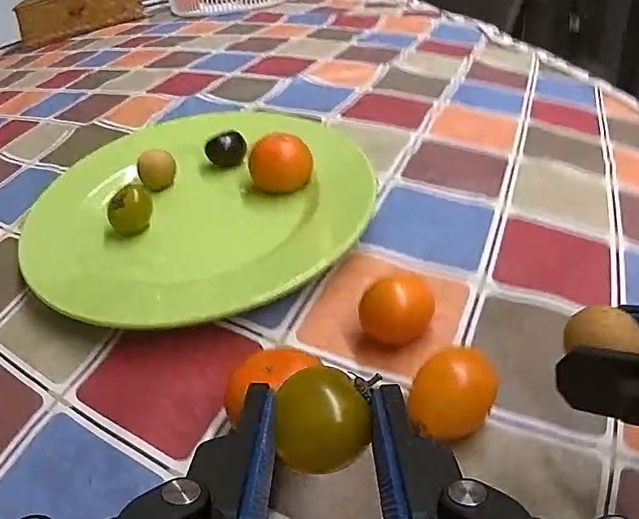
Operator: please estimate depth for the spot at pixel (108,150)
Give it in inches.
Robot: 13.6in.
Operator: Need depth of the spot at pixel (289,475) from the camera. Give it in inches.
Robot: 6.8in.
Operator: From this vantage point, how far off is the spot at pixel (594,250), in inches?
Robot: 10.4in.
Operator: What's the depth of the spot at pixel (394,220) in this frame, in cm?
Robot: 29.2cm.
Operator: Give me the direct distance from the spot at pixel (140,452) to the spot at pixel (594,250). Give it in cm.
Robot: 26.3cm.
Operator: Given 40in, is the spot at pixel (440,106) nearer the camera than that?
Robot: Yep.
